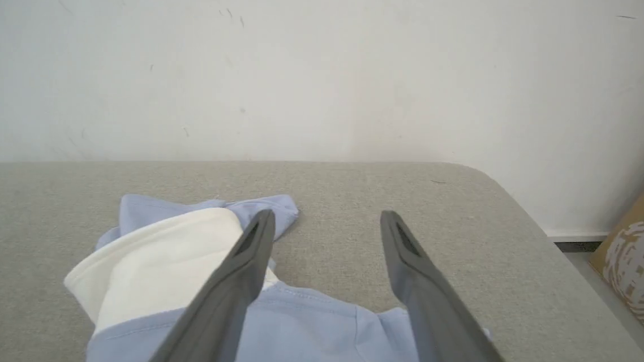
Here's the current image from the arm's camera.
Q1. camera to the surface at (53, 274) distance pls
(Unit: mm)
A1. 254 millimetres

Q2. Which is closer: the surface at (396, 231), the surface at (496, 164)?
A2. the surface at (396, 231)

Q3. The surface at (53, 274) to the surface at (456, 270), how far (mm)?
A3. 385 millimetres

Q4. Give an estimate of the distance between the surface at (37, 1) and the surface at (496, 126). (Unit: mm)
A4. 860 millimetres

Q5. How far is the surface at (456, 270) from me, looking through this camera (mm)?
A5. 274 millimetres

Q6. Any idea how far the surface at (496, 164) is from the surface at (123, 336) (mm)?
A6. 685 millimetres

